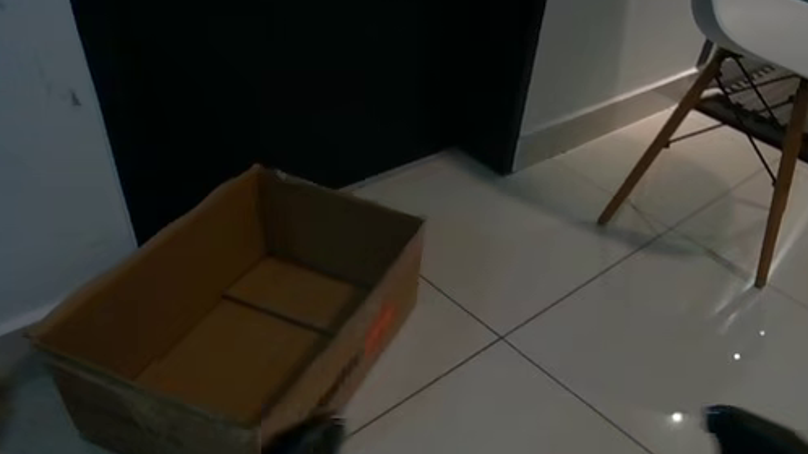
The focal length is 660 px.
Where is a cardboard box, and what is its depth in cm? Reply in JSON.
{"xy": [253, 313], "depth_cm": 105.6}
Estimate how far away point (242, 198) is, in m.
1.037
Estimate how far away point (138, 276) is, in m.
0.874
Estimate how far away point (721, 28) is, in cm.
109.9
